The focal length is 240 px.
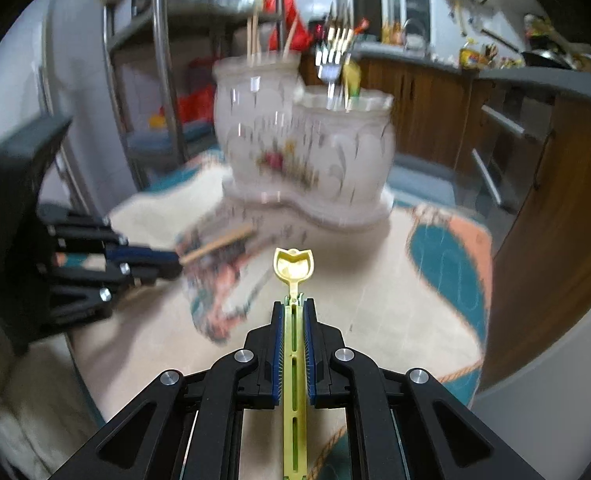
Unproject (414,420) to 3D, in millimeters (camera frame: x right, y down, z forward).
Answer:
(35, 52, 49)

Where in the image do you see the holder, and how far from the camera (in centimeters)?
[306,159], 17.9 centimeters

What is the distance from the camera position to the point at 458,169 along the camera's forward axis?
1.198m

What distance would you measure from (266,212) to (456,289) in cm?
19.6

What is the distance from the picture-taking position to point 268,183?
8.94 inches

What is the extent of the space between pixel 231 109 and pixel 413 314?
215mm

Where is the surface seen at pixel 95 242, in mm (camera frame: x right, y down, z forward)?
(-149, 0, 134)

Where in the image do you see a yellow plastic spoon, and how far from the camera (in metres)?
(293,265), 0.146 metres

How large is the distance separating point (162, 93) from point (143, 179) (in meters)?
0.457

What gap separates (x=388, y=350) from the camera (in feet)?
0.436

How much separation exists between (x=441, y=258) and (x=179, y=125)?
0.609 m

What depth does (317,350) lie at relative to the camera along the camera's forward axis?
81mm

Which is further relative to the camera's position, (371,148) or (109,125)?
(109,125)

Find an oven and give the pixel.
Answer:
(503, 156)

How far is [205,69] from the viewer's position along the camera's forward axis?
721 mm

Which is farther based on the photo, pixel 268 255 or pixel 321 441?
pixel 268 255

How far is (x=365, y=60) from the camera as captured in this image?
1153mm

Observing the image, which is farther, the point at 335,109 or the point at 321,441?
the point at 335,109

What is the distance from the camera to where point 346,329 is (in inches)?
5.82

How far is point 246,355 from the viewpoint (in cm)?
7.6
